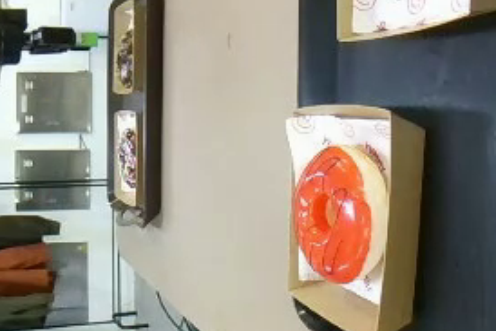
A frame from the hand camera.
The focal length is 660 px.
Would someone who claims the boxed red donut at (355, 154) lies left of the image centre be mistaken? Format: JSON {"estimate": "yes"}
If the left and right halves of the photo were swapped, would the boxed red donut end up in the right half? Format: JSON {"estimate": "no"}
